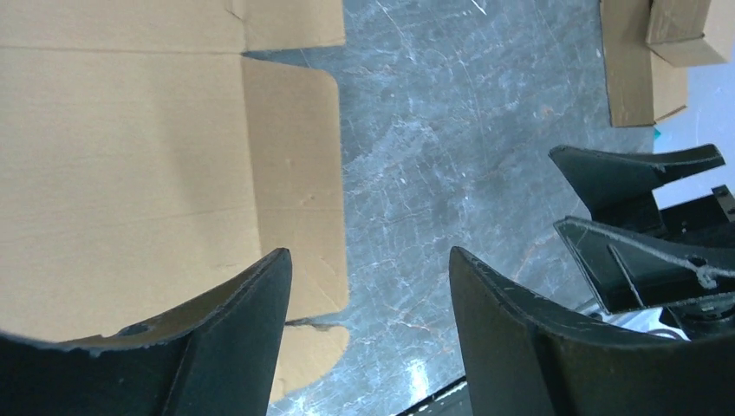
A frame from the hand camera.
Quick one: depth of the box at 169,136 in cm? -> 21.2 centimeters.
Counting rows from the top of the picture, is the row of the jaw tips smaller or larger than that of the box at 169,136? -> Larger.
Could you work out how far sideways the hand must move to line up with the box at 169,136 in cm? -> Left: 11.4 centimeters.
